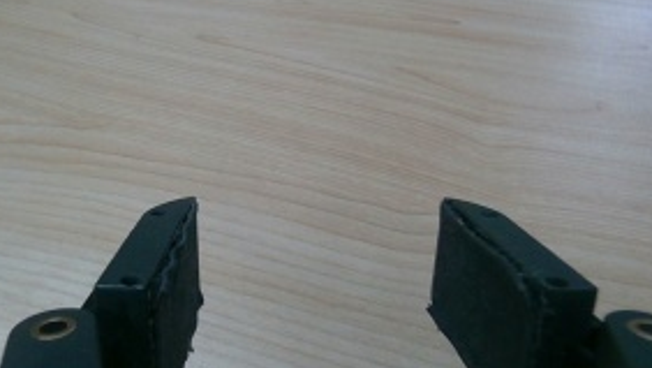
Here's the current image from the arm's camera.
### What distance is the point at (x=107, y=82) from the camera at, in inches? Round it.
10 inches

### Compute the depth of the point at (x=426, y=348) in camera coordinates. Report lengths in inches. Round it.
6 inches

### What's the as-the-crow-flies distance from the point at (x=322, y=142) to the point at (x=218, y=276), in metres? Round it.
0.08 metres

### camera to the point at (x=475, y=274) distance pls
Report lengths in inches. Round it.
3 inches

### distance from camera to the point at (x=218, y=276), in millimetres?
175 millimetres

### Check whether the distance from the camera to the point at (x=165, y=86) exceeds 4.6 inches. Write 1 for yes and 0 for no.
1

